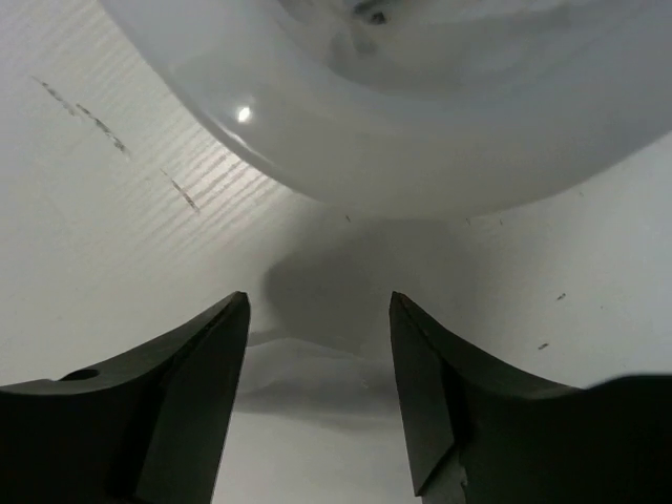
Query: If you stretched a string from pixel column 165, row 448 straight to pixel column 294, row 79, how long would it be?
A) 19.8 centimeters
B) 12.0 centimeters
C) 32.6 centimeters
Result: B
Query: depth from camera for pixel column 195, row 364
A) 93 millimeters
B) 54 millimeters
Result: A
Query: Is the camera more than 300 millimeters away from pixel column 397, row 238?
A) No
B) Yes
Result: A
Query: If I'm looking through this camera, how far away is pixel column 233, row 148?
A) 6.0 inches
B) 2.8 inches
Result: A
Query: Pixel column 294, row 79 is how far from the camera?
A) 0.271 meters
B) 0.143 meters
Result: B
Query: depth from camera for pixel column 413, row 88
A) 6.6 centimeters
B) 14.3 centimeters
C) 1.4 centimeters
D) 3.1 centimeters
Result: B
